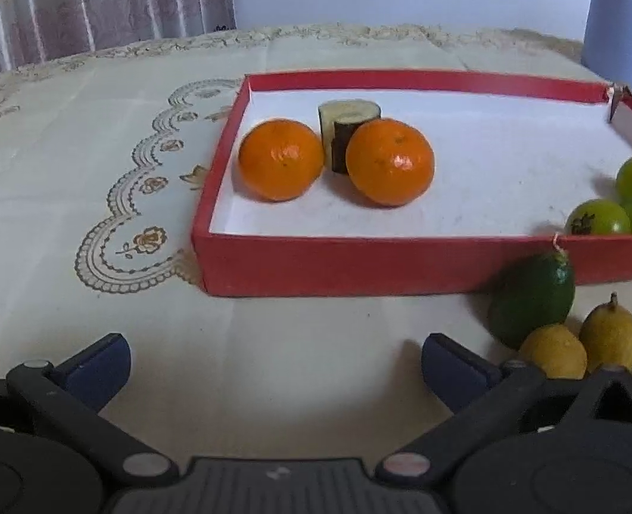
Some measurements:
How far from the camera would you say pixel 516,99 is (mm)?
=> 311 mm
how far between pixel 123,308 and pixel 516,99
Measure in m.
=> 0.312 m
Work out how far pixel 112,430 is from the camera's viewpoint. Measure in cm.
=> 6.9 cm
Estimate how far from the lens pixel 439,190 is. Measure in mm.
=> 241 mm
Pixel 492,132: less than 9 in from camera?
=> nope
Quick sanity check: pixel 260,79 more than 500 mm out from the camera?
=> nope
